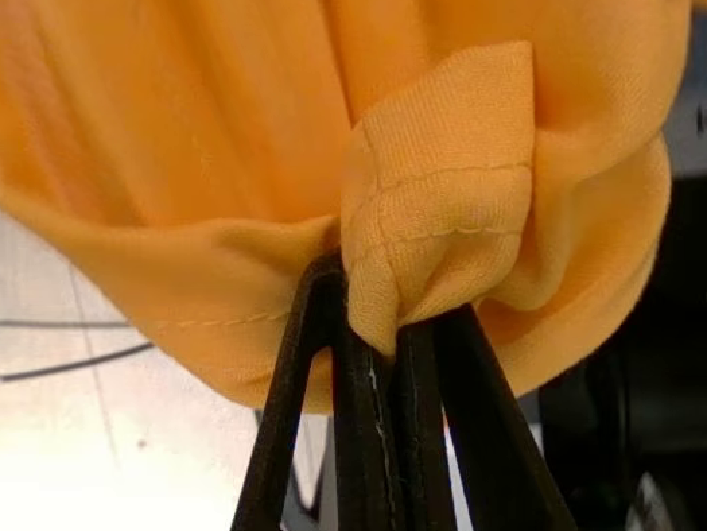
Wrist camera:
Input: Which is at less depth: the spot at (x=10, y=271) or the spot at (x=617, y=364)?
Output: spot at (x=617, y=364)
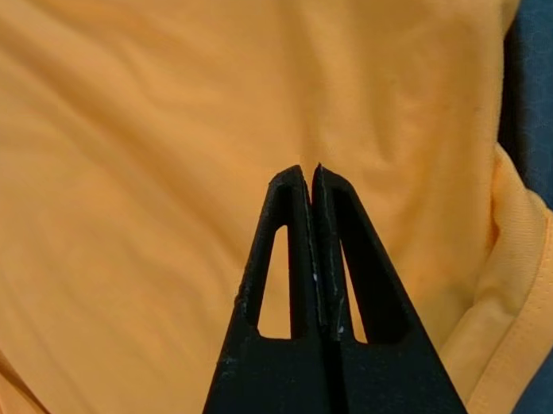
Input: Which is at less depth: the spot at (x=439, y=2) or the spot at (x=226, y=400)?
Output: spot at (x=226, y=400)
